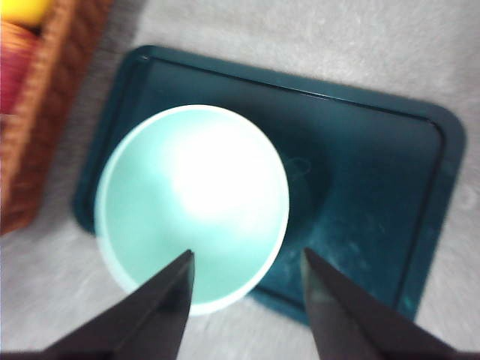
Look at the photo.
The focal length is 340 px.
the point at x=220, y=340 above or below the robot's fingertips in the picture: below
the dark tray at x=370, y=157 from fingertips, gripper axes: right 3 in; up 0 in; forward 4 in
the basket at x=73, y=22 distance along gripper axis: 7 in
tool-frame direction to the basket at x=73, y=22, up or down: up
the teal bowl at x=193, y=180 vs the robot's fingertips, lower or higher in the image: higher
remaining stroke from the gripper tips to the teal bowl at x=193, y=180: 5 in
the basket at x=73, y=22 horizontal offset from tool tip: left 5 in
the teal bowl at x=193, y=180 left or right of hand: left
